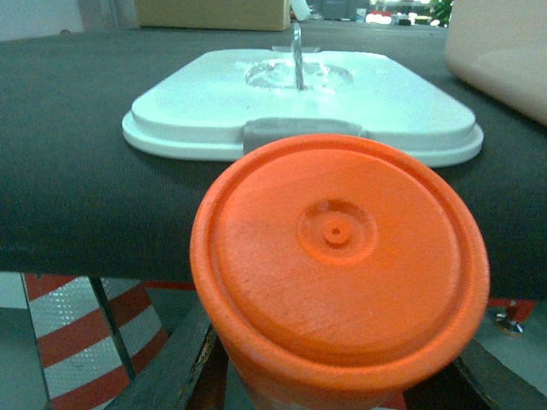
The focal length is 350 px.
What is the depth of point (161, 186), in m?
0.17
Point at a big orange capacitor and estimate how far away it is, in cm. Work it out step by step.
Position in the image: (342, 265)
Edges: (275, 142), (403, 389)
Size in the image = √((403 − 275)² + (389 − 142)²) = 278 px
True size ≈ 4.9 cm
Distance from the camera = focal length × true size / size in the image = 350 × 4.9 / 278 = 6.2 cm
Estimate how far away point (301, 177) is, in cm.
6.5
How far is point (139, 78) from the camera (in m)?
0.38
